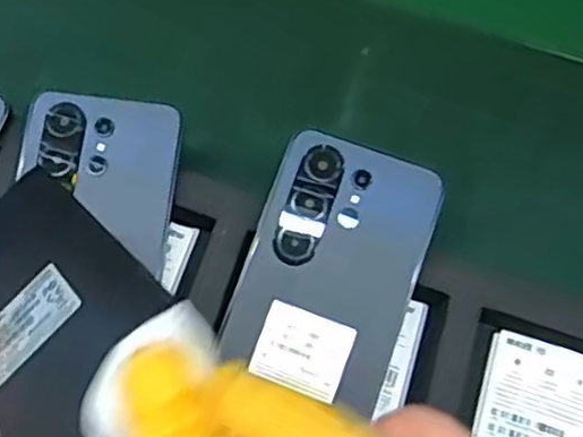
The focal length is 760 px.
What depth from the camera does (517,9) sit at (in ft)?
2.381

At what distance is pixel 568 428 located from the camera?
1.225ft

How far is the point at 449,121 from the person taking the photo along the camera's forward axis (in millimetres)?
438

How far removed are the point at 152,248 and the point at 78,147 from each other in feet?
0.204

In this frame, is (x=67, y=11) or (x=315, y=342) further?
(x=67, y=11)

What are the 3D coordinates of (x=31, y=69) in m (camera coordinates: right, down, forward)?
(-0.152, -0.087, 0.434)

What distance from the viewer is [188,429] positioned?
163 mm

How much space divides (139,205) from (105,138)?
38 mm

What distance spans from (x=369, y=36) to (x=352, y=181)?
11.9 cm

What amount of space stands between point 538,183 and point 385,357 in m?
0.148

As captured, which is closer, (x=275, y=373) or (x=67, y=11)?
(x=275, y=373)

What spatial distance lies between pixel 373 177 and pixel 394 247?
3.5cm

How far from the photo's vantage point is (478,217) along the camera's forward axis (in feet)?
1.356

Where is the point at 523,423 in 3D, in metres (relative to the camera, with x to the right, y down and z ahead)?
(0.108, 0.097, 0.373)

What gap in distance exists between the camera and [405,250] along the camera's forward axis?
365 millimetres

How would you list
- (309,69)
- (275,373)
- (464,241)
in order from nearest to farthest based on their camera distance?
(275,373)
(464,241)
(309,69)

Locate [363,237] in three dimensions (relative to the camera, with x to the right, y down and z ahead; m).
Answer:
(0.033, 0.009, 0.365)

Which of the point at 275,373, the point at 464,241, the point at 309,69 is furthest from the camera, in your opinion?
the point at 309,69

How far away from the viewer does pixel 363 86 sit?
44.2 cm

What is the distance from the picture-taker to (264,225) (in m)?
0.364

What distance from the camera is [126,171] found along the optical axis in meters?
0.369

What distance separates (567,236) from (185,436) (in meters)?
0.308

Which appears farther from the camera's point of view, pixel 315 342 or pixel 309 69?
pixel 309 69
